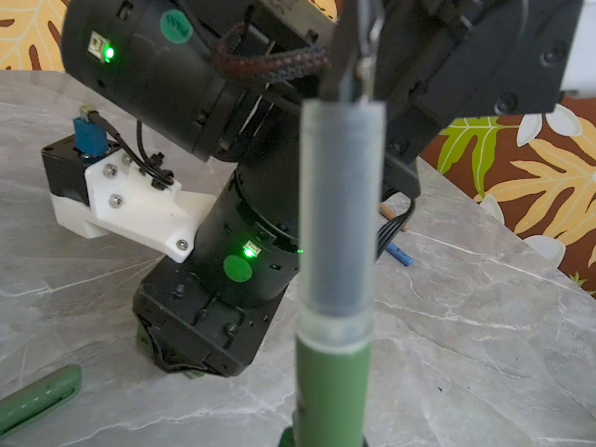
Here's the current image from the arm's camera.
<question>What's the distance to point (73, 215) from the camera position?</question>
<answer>22.0 cm.</answer>
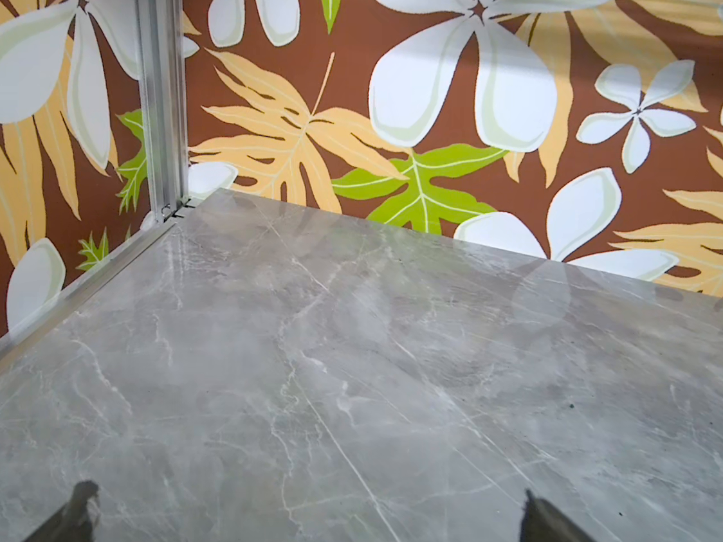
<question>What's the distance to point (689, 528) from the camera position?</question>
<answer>26.9 cm.</answer>
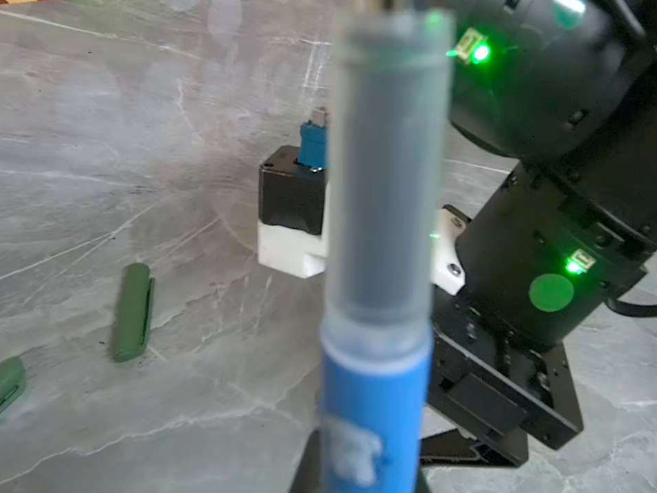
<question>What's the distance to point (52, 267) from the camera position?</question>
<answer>29.5 cm.</answer>
